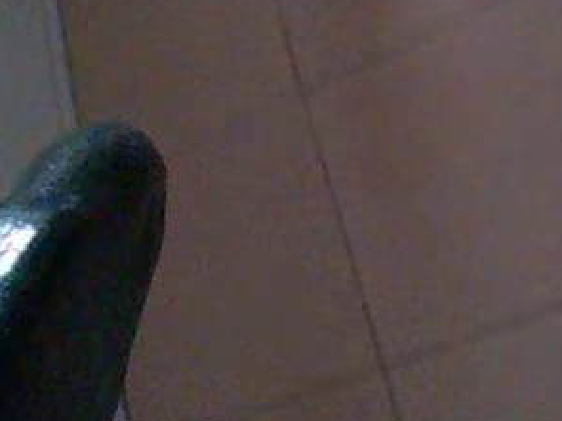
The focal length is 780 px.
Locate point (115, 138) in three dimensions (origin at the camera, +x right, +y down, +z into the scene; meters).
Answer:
(-0.020, -0.009, 0.094)

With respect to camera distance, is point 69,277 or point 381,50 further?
point 381,50

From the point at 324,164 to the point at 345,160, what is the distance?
2.5 centimetres

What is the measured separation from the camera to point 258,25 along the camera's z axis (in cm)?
89.2

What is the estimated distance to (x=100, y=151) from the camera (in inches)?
3.52

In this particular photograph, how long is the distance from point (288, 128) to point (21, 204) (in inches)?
31.21

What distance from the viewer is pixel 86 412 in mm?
80

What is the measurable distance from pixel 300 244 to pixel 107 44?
382mm

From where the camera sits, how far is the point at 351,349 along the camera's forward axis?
2.610 feet

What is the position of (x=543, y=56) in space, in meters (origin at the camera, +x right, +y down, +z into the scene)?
(0.257, -0.150, 0.725)

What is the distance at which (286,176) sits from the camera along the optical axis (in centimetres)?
85.9

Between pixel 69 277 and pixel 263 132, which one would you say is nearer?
pixel 69 277

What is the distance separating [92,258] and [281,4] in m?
0.840

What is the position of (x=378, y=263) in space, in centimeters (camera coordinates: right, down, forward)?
(9.9, 5.4, 79.3)

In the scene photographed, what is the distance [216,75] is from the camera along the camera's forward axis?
0.916m

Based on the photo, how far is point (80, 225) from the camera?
7.6 centimetres

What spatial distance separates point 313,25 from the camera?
2.819 feet

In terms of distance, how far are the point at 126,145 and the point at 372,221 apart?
717mm

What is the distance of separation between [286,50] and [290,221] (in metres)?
0.195

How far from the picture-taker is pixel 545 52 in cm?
72.5
